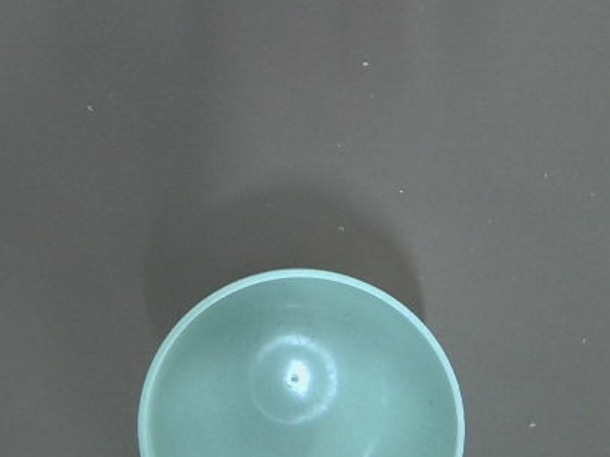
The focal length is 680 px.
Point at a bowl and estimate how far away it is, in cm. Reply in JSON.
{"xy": [301, 385], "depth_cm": 33.7}
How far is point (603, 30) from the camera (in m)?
0.327
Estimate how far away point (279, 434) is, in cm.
33.6
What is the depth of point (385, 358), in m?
0.317
